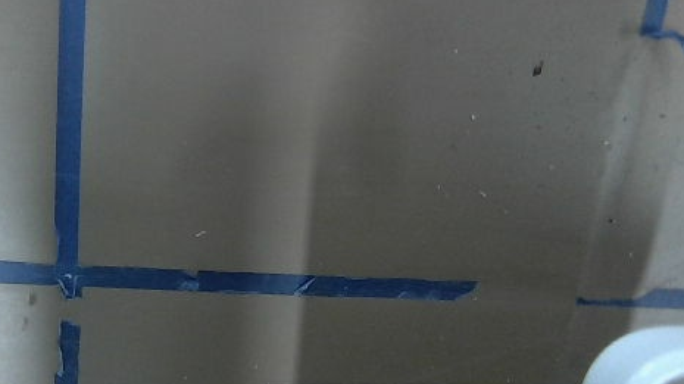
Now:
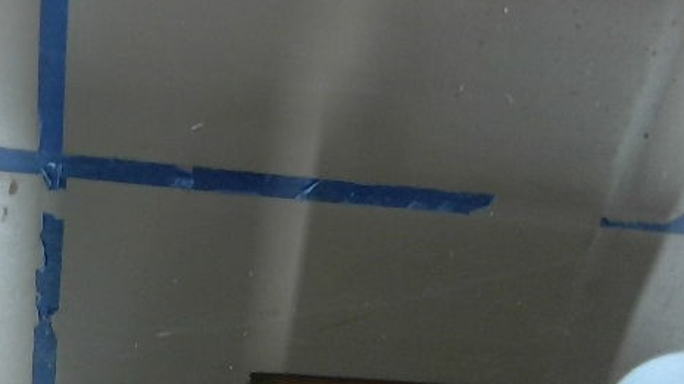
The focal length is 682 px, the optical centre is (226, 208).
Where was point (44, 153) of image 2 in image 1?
[61, 266]
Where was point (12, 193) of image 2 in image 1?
[32, 304]
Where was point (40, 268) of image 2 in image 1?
[58, 372]
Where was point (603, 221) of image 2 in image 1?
[580, 300]
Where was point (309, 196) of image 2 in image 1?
[307, 291]
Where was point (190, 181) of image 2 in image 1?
[196, 284]
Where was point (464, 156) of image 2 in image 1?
[446, 248]
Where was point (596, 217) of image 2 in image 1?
[572, 297]
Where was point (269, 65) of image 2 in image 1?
[264, 176]
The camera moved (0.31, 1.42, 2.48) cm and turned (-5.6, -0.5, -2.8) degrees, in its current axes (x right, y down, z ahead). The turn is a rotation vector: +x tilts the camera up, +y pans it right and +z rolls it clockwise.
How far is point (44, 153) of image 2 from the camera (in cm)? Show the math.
In image 1: (61, 266)
Lens distortion: small
Corrected for the turn = (61, 266) rotated by (5.6, 0.5, 2.8) degrees = (67, 191)
Disparity in y = 191 − 153 = 38 px
Pixels from centre = 191 − 208 = -17 px
Depth = (focal length × move down − pixels from centre × move ahead) ÷ disparity = (682 × 1.42 − (-17) × 2.48) ÷ 38 = (968.44 − (-42.16)) ÷ 38 = 1010.6 ÷ 38 = 26.6 cm
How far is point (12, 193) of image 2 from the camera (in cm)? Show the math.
In image 1: (32, 304)
Lens distortion: small
Corrected for the turn = (32, 304) rotated by (5.6, 0.5, 2.8) degrees = (37, 227)
Disparity in y = 227 − 193 = 34 px
Pixels from centre = 227 − 208 = 19 px
Depth = (focal length × move down − pixels from centre × move ahead) ÷ disparity = (682 × 1.42 − 19 × 2.48) ÷ 34 = (968.44 − 47.12) ÷ 34 = 921.32 ÷ 34 = 27.1 cm
